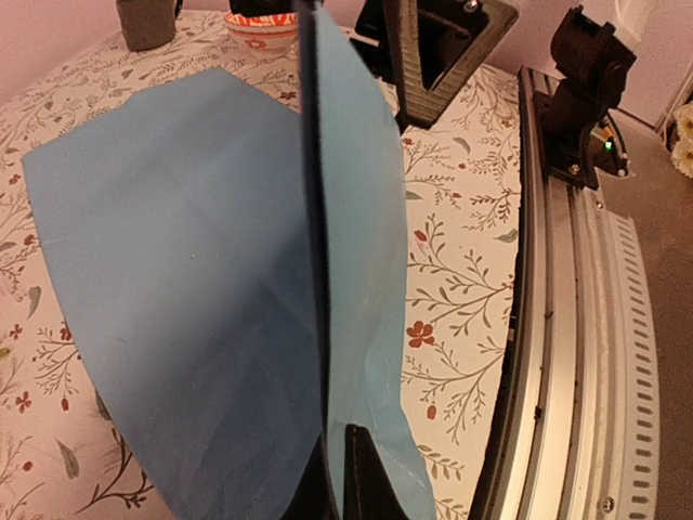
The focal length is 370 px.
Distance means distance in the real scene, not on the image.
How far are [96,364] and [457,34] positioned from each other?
270mm

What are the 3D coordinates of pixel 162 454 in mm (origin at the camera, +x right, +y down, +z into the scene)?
(-95, 105, 160)

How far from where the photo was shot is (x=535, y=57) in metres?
0.501

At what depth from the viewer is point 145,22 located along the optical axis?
41.4cm

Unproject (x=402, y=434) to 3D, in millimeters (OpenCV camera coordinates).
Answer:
(32, 96, 180)

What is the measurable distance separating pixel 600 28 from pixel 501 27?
0.245m

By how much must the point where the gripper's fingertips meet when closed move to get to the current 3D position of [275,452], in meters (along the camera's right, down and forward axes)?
(-0.035, 0.050, 0.076)

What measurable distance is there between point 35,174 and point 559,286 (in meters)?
0.489

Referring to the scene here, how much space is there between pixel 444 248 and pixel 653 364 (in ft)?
0.657

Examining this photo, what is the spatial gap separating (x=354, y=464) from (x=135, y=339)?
0.587 ft

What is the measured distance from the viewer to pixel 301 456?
0.555 ft

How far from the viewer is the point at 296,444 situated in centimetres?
17.3

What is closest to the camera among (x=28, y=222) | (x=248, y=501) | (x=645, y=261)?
(x=248, y=501)

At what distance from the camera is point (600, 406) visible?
19.1cm

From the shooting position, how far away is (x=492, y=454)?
0.180 m

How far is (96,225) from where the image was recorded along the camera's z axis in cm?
24.4

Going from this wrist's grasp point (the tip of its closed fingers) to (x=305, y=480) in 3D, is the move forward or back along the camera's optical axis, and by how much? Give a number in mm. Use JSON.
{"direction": "back", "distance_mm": 27}

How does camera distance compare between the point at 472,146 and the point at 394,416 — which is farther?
the point at 472,146

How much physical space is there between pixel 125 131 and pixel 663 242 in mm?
582

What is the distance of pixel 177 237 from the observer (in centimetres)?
24.4

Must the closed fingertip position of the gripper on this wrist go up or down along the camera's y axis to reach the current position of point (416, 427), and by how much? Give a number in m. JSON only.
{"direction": "down", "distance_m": 0.043}

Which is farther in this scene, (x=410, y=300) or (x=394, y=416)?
(x=410, y=300)

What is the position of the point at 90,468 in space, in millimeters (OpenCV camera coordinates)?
(-140, 118, 147)

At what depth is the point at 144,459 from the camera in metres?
0.157

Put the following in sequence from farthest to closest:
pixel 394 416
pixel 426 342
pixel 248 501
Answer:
pixel 426 342, pixel 394 416, pixel 248 501

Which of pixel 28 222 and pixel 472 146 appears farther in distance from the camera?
pixel 472 146

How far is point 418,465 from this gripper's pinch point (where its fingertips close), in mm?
105
